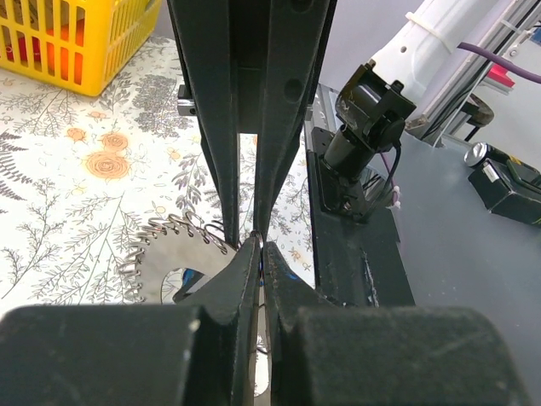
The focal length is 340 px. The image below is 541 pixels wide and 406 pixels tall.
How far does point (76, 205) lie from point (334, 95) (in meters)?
0.564

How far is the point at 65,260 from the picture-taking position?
25.9 centimetres

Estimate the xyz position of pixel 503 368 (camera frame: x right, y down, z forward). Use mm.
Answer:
(21, 15, 30)

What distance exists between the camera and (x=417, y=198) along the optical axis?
54.3cm

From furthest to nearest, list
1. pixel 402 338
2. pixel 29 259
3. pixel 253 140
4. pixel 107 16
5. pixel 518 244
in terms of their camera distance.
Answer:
pixel 518 244 → pixel 253 140 → pixel 107 16 → pixel 29 259 → pixel 402 338

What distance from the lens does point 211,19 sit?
121 millimetres

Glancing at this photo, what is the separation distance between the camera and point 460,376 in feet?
0.098

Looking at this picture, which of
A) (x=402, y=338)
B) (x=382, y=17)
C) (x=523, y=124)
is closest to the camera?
(x=402, y=338)

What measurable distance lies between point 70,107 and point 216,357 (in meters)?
0.428

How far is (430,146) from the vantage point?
2.362 ft

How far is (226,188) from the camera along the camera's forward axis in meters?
0.150

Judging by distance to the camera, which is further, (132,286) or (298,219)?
(298,219)

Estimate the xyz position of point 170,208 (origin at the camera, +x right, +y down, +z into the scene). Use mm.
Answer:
(-101, 6, 336)

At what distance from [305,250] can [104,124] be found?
27.3cm

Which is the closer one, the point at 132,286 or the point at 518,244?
the point at 132,286

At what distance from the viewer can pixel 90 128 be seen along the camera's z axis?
0.371 m

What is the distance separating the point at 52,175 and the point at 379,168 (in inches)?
18.35

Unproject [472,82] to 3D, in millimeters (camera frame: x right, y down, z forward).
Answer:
(398, -237, 661)

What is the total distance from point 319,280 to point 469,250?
0.940ft

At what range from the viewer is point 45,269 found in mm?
248

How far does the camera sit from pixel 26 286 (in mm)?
235

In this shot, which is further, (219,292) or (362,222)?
(362,222)

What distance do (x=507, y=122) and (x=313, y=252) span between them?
5.903 feet
